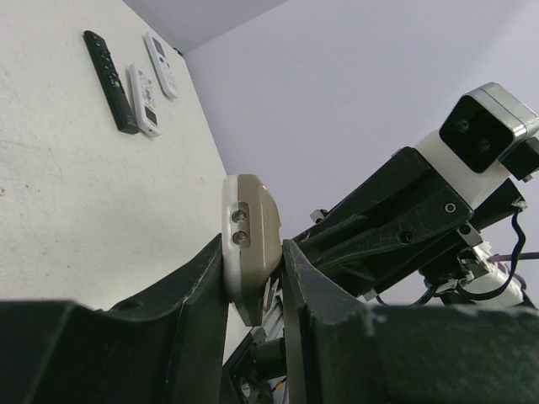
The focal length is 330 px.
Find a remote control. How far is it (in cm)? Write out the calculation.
Location: (98, 50)
Opposite edges: (91, 31), (130, 133)
Span in pixels = sqrt((130 - 91)**2 + (133 - 31)**2) = 109 px
True span ~ 15.5 cm
Depth = focal length * true span / span in pixels = 330 * 15.5 / 109 = 46.9 cm
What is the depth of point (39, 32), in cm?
38.0
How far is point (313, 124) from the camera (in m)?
0.865
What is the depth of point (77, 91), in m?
0.409
